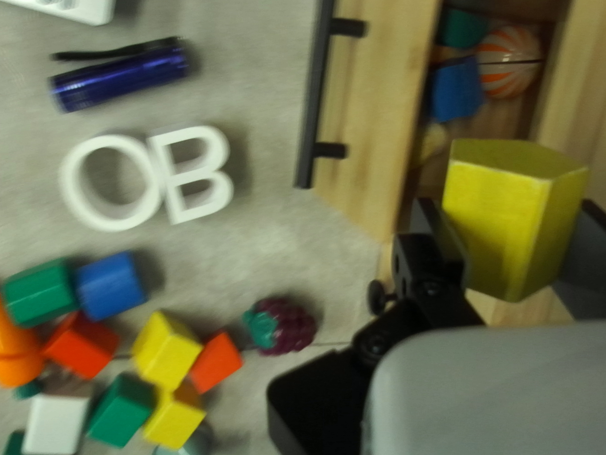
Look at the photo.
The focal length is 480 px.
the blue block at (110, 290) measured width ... 4 centimeters
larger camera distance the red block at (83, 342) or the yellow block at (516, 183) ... The red block
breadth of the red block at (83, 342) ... 5 centimeters
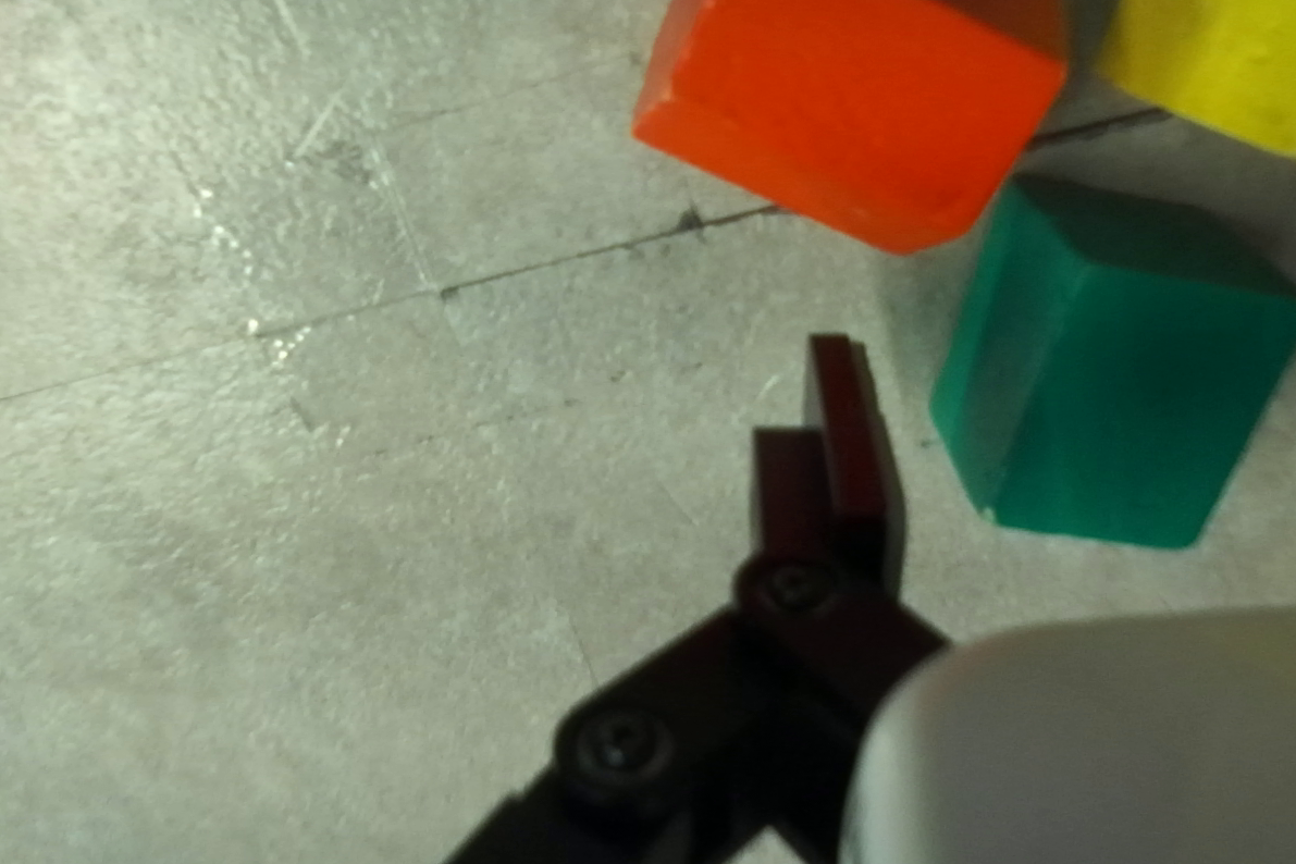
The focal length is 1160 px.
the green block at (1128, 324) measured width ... 4 centimeters
